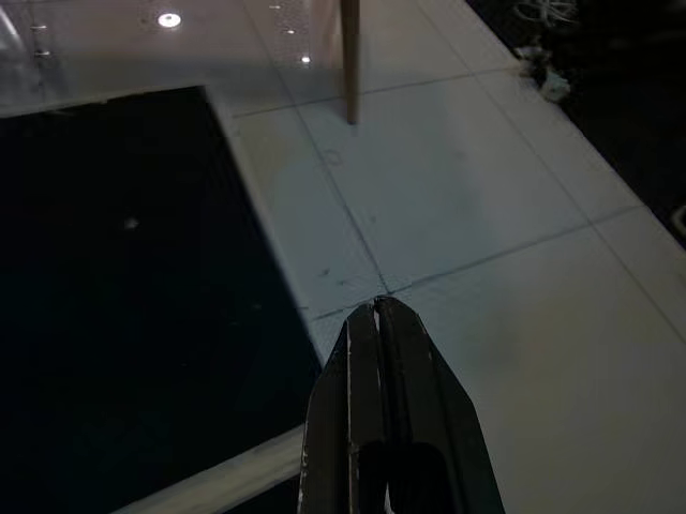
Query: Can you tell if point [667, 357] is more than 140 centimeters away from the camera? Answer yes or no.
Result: No
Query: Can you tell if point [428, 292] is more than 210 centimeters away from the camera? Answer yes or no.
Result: No
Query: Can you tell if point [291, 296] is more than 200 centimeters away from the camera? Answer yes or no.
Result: No
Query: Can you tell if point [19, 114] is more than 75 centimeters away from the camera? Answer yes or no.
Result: Yes
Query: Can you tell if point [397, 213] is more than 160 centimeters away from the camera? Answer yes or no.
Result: No
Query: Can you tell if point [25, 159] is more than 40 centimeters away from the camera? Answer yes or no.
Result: Yes
